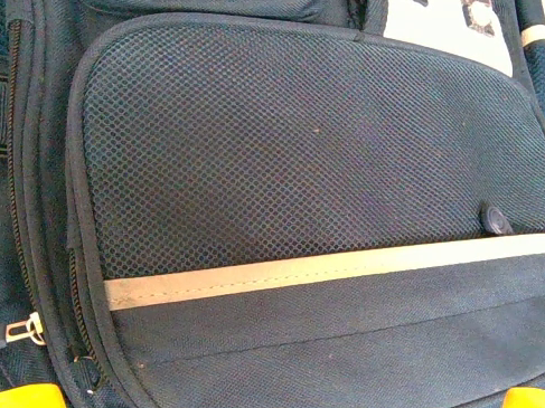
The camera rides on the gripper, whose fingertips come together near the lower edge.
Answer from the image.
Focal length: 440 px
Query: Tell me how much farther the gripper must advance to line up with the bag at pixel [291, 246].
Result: 2.8 inches.
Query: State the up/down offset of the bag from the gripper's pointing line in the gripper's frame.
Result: 0.1 inches up.
